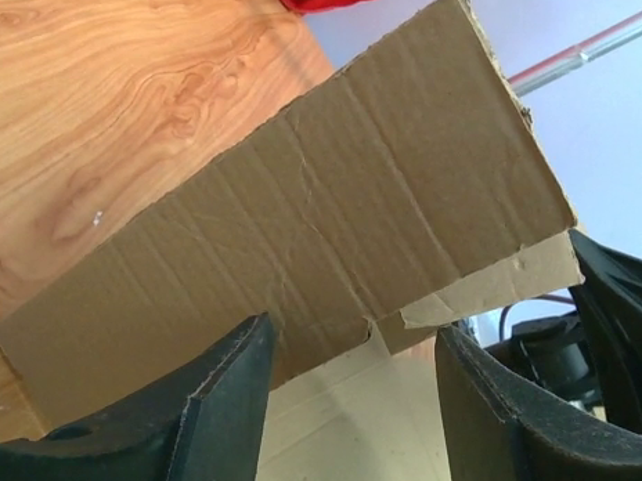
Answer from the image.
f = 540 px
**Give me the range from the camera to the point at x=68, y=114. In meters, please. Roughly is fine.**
About 0.26 m.

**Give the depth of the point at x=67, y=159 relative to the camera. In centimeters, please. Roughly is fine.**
The point at x=67, y=159 sits about 25 cm away.

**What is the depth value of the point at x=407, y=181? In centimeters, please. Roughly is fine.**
About 13 cm.

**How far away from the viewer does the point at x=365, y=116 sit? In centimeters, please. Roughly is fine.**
13 cm from the camera.

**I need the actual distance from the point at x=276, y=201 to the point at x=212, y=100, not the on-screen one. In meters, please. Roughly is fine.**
The distance is about 0.27 m.

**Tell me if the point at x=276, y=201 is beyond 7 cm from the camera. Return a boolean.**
true

